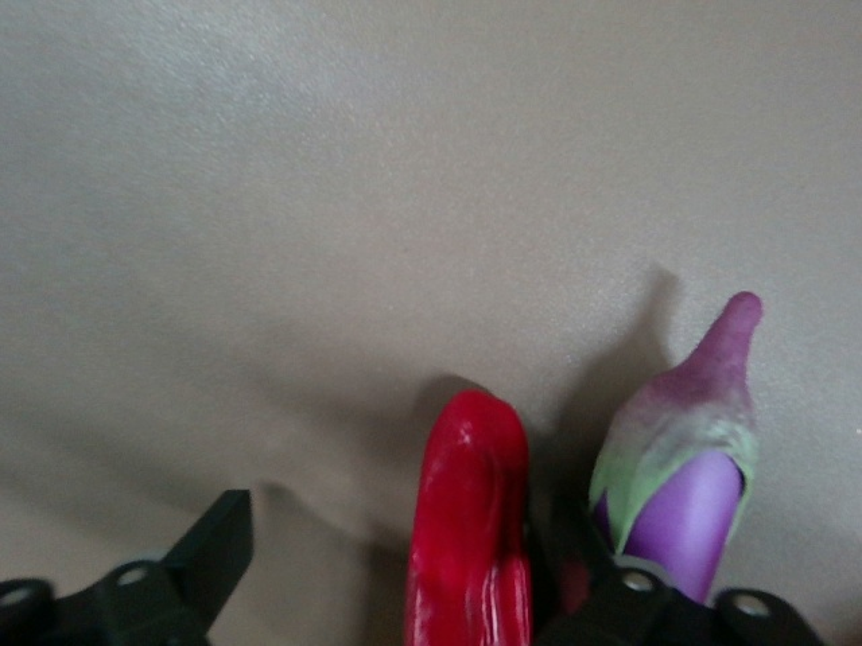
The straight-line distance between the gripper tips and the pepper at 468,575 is 37 millimetres.
